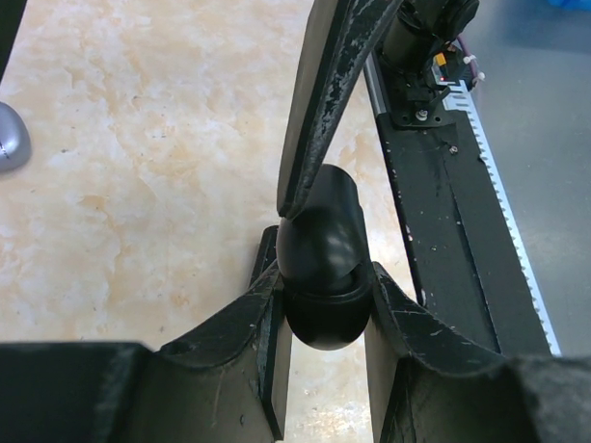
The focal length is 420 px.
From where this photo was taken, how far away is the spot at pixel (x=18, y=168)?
Depth: 36.7 cm.
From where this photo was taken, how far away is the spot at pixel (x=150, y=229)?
Depth: 36.4 cm.
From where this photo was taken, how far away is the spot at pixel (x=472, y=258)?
Depth: 40.2 cm.
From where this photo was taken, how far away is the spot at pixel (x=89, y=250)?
Depth: 34.8 cm.
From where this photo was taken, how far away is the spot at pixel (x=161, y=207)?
Depth: 37.4 cm.
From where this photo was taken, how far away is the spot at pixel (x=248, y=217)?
Depth: 38.4 cm.
